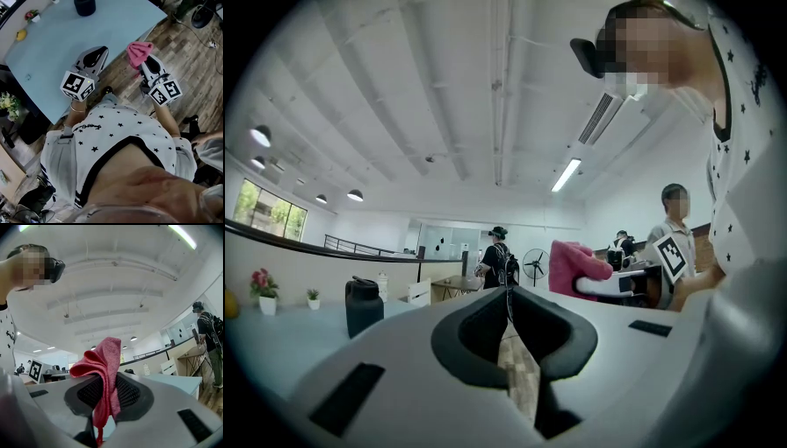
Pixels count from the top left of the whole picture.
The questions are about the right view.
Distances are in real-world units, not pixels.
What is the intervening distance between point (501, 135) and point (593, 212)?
11.018ft

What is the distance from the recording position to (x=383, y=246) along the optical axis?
3.383 meters

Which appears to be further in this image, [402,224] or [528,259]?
[402,224]

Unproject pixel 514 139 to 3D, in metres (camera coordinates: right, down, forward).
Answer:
(0.159, -1.701, 2.463)

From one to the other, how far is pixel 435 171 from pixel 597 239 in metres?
5.302

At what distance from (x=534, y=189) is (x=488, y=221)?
1.777 meters

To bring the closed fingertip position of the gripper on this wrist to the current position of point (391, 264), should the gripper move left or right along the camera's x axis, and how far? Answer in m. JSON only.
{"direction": "left", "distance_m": 0.892}

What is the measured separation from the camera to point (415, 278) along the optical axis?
1.107 m

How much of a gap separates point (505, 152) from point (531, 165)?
85.0 cm

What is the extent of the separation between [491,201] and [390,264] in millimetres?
3309

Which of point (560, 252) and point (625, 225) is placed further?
point (625, 225)

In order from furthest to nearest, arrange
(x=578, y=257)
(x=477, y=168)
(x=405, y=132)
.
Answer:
(x=477, y=168) → (x=405, y=132) → (x=578, y=257)

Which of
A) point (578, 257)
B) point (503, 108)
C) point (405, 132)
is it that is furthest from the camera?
point (405, 132)

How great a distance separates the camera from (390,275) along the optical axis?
2.596ft

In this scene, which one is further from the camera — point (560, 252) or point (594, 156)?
point (594, 156)

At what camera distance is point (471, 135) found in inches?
100.05

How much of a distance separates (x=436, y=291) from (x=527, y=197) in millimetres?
3425

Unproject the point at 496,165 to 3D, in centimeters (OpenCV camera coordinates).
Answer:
(-24.7, -144.3, 317.5)

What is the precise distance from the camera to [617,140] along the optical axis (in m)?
1.932

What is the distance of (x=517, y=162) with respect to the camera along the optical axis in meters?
3.188

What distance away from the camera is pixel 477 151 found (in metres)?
3.000

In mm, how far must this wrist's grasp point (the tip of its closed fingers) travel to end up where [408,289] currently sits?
1105

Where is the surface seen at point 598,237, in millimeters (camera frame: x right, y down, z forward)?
(2590, 442, 3289)

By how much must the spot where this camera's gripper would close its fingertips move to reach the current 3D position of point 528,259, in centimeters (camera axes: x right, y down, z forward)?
(55.8, 92.5, 323.6)

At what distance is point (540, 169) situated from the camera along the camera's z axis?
3.343 m

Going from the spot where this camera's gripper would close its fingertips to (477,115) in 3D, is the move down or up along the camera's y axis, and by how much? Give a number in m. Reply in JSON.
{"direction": "up", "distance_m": 2.084}

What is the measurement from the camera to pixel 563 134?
2.249 meters
